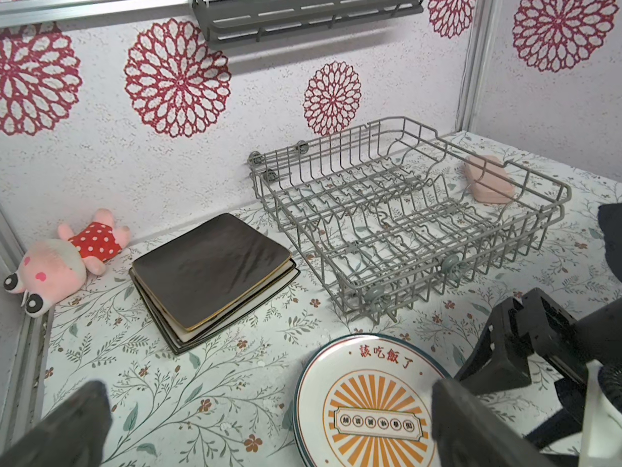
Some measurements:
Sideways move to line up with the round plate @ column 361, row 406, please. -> 102 mm right.
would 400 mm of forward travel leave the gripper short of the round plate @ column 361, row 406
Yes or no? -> No
